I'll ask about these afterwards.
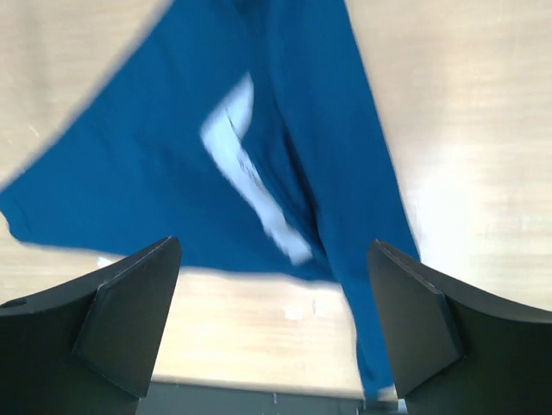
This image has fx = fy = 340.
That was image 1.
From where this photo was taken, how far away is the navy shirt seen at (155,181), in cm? 37.6cm
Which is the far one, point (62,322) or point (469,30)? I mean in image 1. point (469,30)
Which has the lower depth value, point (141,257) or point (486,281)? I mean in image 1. point (141,257)
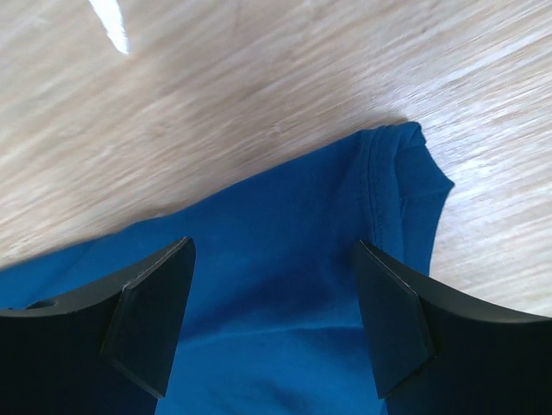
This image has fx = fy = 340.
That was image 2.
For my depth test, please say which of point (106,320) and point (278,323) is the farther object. point (278,323)
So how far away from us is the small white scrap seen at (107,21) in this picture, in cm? 15.0cm
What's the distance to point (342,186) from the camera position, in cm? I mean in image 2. 15.3cm
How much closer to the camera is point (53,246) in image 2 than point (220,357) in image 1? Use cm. 20.2cm
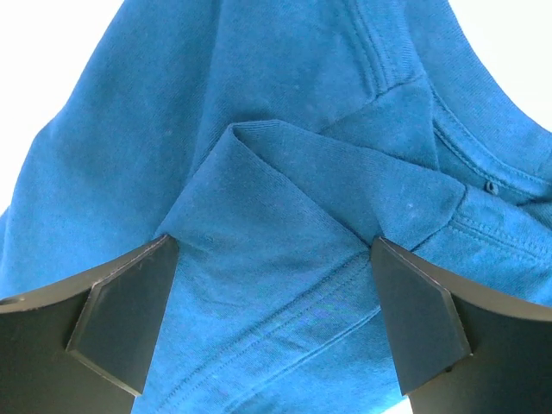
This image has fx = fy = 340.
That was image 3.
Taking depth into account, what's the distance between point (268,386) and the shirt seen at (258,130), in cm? 11.9cm
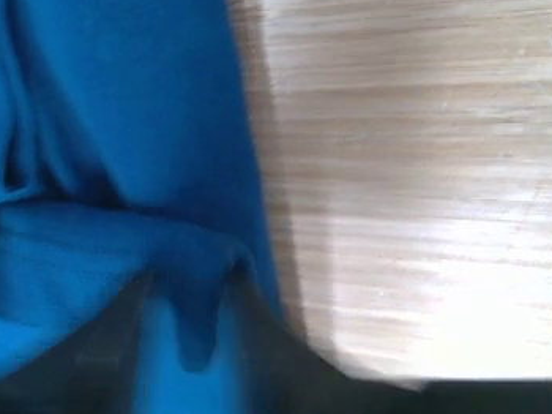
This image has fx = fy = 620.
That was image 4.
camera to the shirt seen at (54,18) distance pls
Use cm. 13.7cm
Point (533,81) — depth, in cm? 13.0cm
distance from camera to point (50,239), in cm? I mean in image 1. 41.9cm
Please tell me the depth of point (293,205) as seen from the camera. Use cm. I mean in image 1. 34.7cm
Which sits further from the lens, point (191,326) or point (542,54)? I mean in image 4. point (191,326)
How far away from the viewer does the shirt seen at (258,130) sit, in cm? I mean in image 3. 12.9cm
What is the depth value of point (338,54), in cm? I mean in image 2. 14.2cm
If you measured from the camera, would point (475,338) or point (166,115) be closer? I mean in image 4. point (166,115)
